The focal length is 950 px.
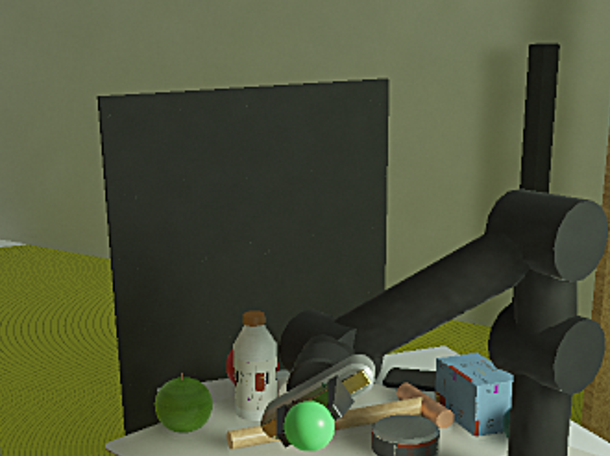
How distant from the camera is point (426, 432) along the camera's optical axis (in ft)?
3.896

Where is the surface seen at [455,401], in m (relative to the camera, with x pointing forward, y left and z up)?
(1.300, -0.206, -0.240)

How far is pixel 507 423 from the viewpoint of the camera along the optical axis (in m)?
1.215

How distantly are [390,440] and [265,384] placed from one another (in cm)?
21.4

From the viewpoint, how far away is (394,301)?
1.036 meters

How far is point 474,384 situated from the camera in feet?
4.095

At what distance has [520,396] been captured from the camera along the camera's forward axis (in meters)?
1.040

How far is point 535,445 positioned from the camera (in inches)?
40.87

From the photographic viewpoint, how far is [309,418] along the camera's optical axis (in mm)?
838

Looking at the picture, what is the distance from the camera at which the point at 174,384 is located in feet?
4.126

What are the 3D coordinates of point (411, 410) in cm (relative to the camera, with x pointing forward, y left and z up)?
(130.9, -14.8, -25.5)

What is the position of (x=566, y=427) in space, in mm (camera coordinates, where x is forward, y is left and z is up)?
(1043, -285, -220)

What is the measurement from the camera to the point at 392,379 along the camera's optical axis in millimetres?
1450

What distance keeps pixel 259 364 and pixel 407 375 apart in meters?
0.280

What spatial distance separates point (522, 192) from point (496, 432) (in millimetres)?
395
